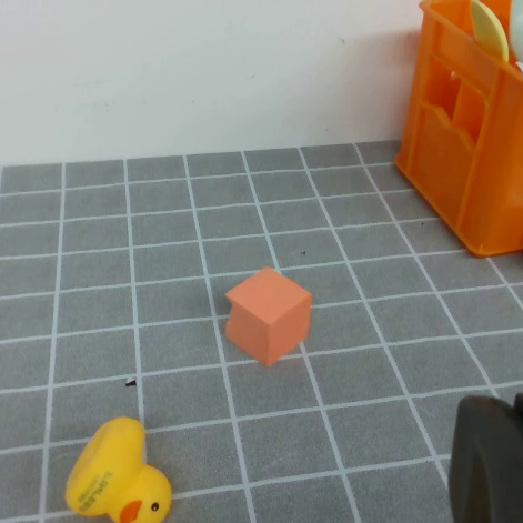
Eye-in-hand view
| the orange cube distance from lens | 37.6 centimeters |
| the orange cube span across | 5.5 centimeters |
